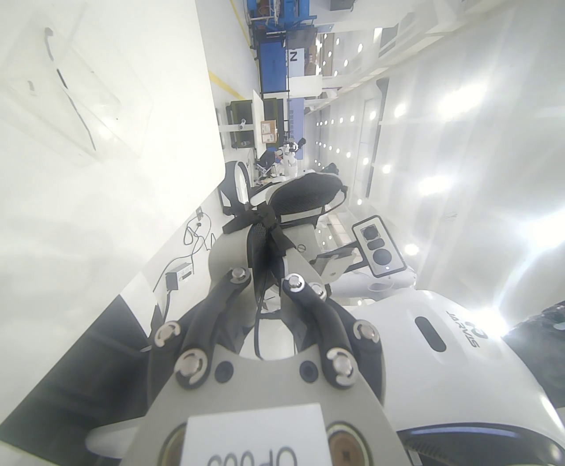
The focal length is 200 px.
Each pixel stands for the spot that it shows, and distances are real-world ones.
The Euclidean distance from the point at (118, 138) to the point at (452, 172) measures 5.3 m.
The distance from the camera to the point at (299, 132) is 5.9 m.
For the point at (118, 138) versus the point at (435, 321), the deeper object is the point at (435, 321).
